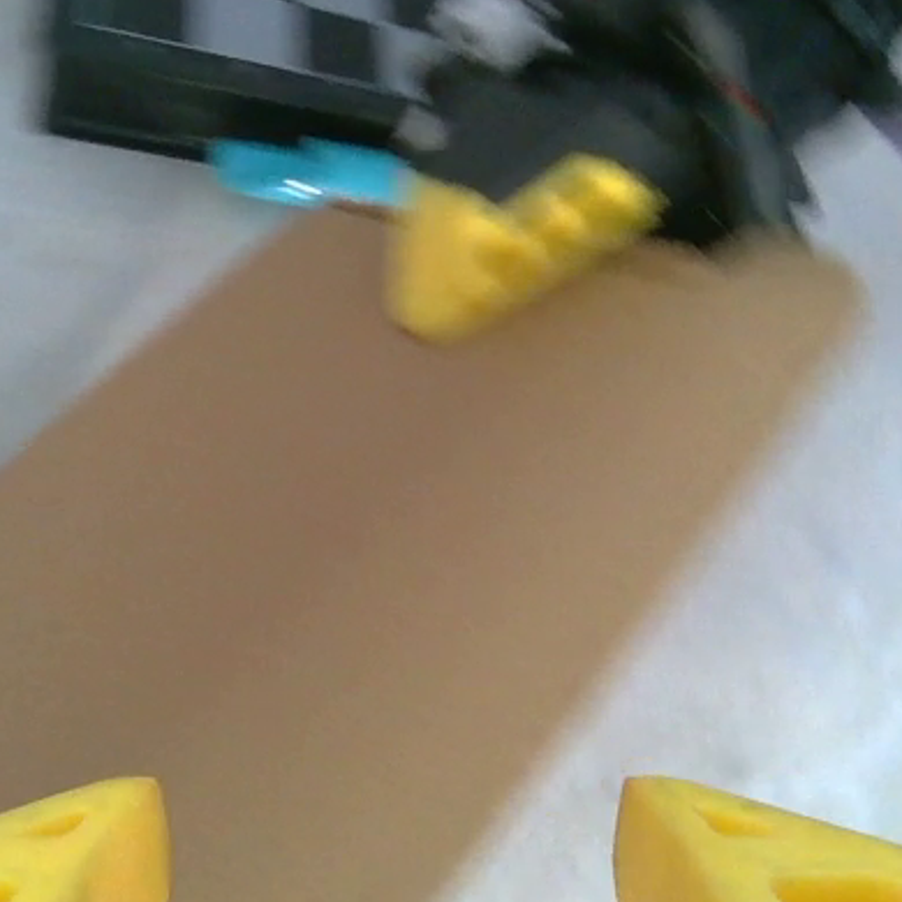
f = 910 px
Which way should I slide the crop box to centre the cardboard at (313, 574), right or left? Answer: left
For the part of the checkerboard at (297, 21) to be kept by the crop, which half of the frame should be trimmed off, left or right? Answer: right
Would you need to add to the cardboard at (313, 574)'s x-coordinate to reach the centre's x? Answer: yes
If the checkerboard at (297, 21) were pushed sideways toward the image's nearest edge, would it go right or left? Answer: left
